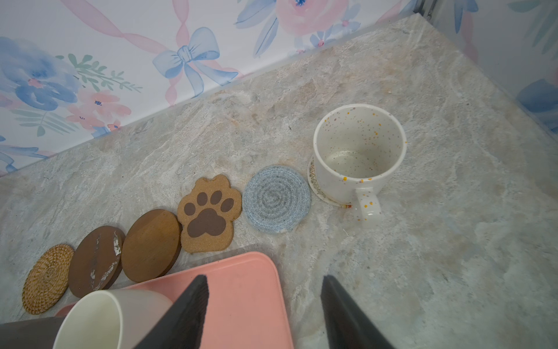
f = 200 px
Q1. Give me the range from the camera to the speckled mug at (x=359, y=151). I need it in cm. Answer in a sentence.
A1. The distance from the camera to the speckled mug at (x=359, y=151) is 28.5 cm.

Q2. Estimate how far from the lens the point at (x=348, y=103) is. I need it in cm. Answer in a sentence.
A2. The distance from the camera to the point at (x=348, y=103) is 34.7 cm.

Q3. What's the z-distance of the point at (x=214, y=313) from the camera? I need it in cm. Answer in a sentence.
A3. In camera coordinates, the point at (x=214, y=313) has a depth of 26.4 cm.

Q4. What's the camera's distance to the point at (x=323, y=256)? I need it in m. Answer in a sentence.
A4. The depth of the point at (x=323, y=256) is 0.261 m.

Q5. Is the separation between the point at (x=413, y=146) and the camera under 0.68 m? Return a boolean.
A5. True

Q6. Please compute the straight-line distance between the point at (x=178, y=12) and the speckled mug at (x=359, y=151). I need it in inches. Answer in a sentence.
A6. The point at (x=178, y=12) and the speckled mug at (x=359, y=151) are 15.2 in apart.

